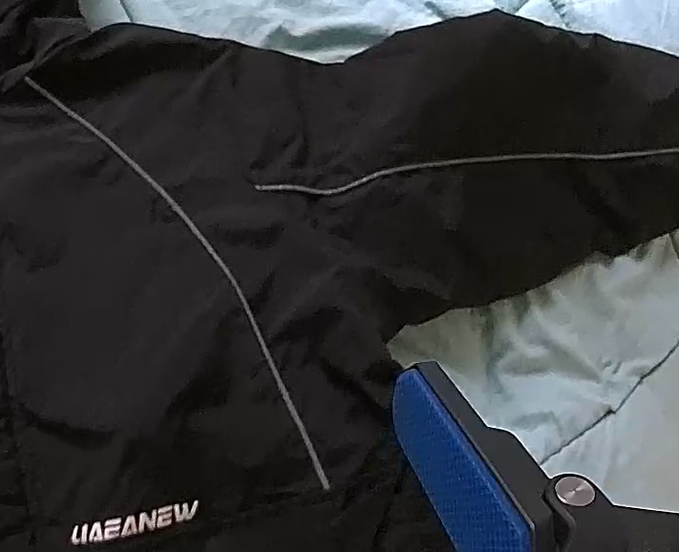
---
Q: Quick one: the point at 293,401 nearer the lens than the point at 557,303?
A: Yes.
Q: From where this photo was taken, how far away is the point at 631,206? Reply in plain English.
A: Roughly 46.3 centimetres.
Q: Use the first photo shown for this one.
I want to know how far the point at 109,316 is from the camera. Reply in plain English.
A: Maybe 33.0 centimetres.
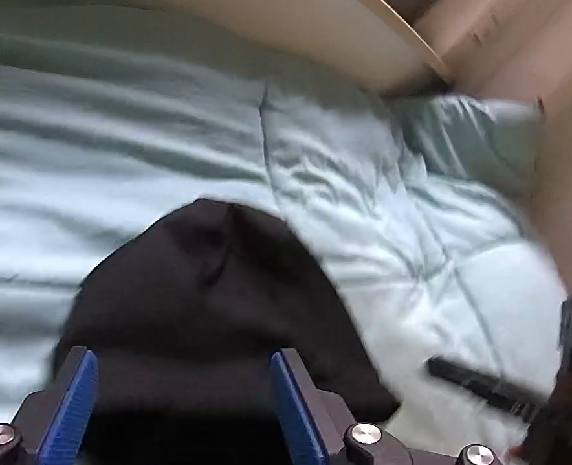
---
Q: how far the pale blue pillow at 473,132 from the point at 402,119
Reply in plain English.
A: Roughly 13.3 centimetres.
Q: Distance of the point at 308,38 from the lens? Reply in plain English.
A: Maybe 46.8 centimetres.
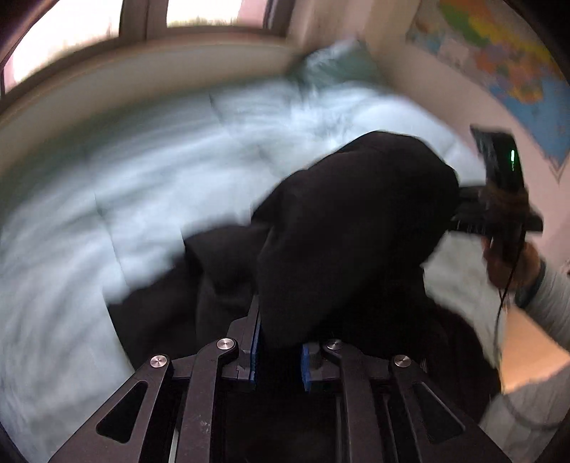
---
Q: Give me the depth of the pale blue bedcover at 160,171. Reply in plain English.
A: The pale blue bedcover at 160,171 sits about 29.8 centimetres away.
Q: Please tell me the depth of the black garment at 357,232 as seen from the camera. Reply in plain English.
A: Depth: 8.9 centimetres.
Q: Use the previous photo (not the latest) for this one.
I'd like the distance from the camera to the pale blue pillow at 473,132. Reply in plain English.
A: I'd estimate 62.3 centimetres.
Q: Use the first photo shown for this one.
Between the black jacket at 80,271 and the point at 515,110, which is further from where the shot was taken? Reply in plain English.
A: The point at 515,110 is deeper.
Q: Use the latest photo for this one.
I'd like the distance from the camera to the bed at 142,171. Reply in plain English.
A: 28.6 centimetres.
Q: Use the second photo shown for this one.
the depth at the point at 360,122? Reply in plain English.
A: The camera is 53.0 centimetres from the point at 360,122.
